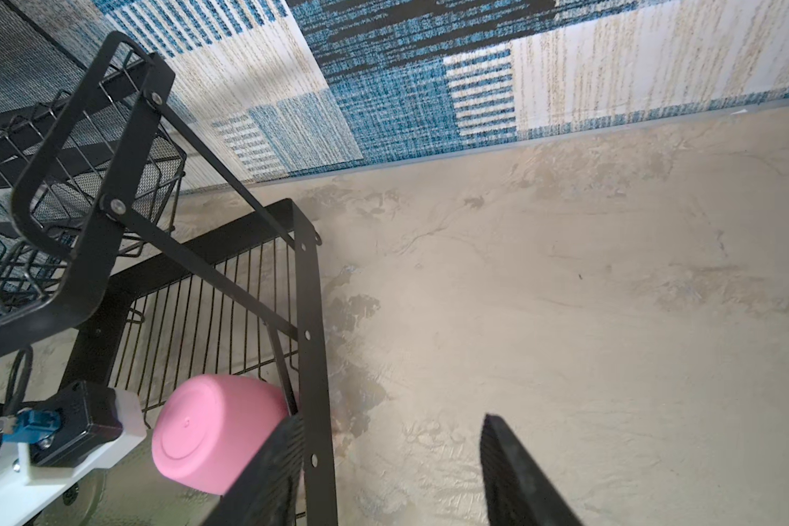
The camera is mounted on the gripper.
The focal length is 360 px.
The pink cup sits 188 mm from the gripper's fingertips.
